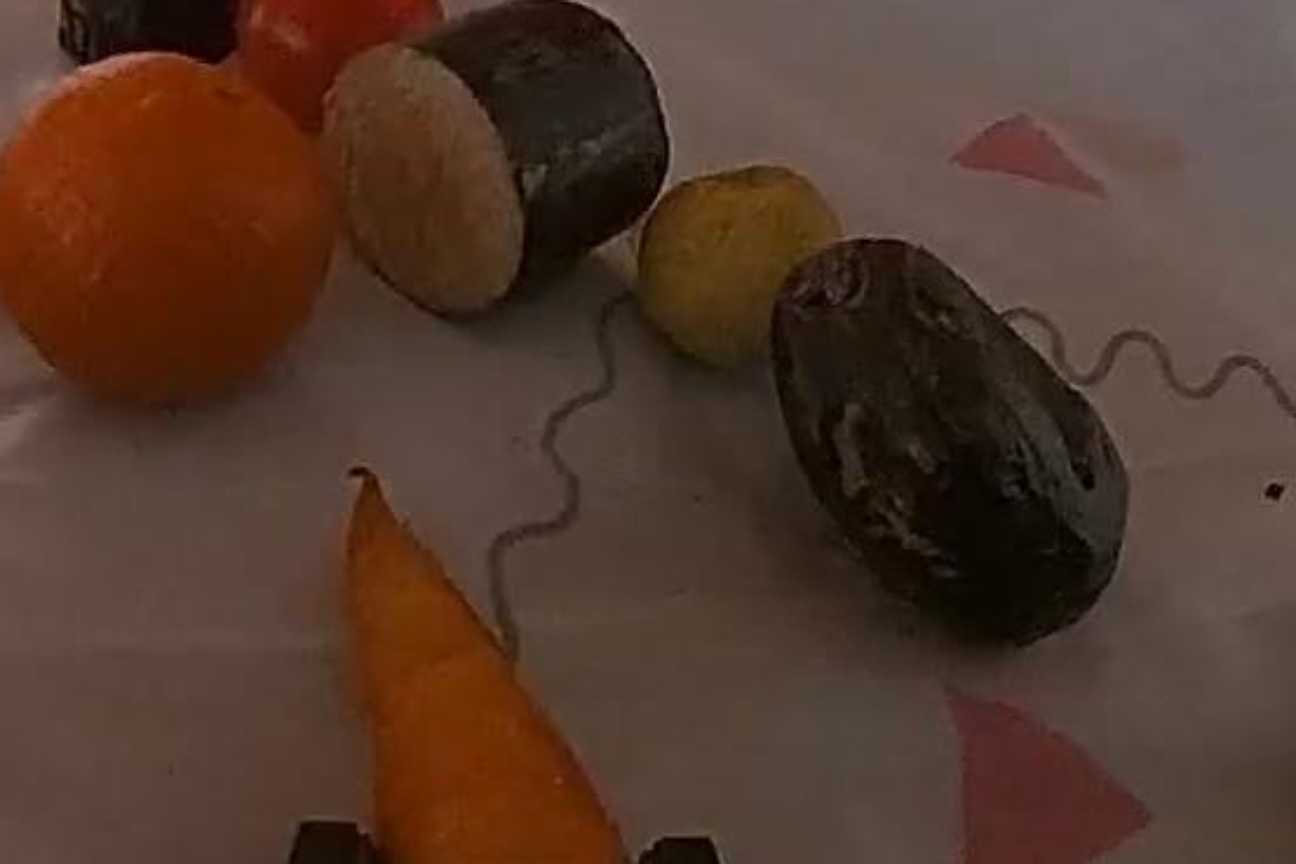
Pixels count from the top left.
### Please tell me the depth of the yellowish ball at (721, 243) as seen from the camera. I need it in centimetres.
approx. 16.8 cm

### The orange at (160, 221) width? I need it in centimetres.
approx. 3.8 cm

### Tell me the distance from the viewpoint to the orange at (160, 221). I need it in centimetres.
approx. 14.4 cm

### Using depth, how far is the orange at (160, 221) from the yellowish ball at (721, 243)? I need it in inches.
approx. 2.6 in

